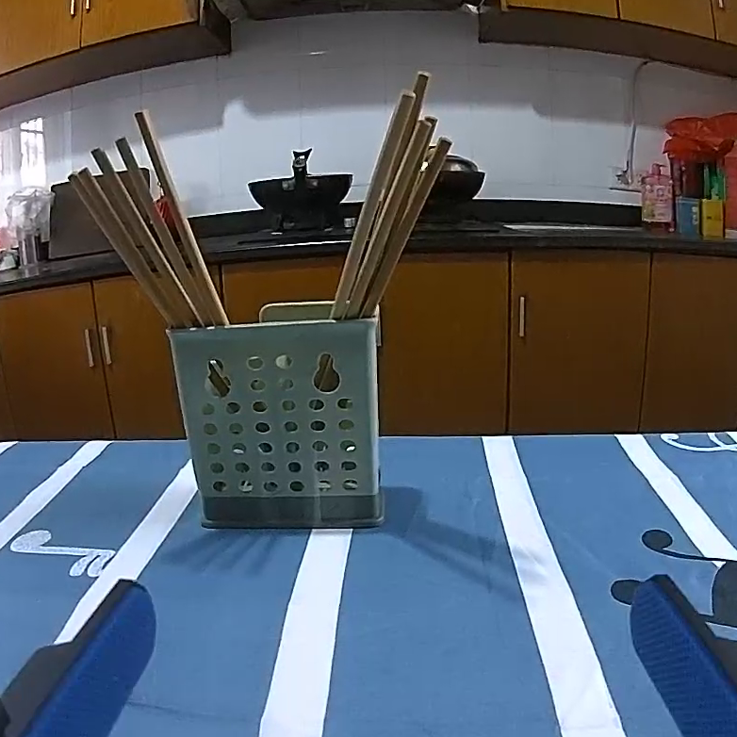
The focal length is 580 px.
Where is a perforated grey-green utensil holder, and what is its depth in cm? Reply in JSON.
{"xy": [279, 395], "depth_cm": 35.7}
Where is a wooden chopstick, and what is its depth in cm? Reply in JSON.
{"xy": [195, 259], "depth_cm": 31.1}
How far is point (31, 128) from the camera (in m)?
1.725
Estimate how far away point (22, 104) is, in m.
1.685
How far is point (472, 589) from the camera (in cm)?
32.3
